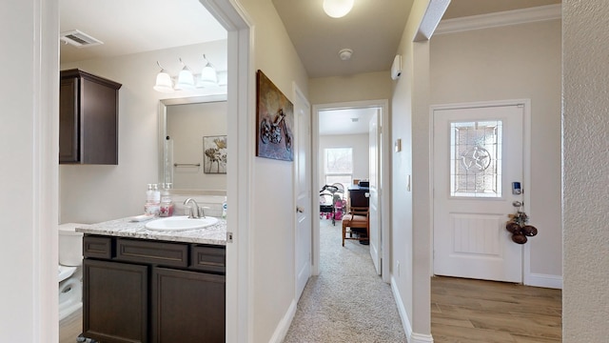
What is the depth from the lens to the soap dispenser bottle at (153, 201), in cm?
207.0
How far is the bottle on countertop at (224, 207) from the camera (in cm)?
199.8
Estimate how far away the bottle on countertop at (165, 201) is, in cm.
208.0
